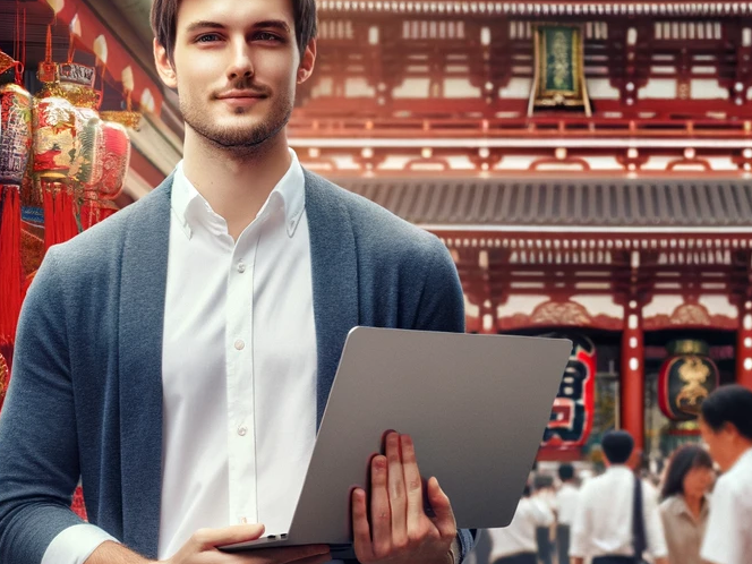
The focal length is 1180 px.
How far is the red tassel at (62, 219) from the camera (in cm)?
365.6
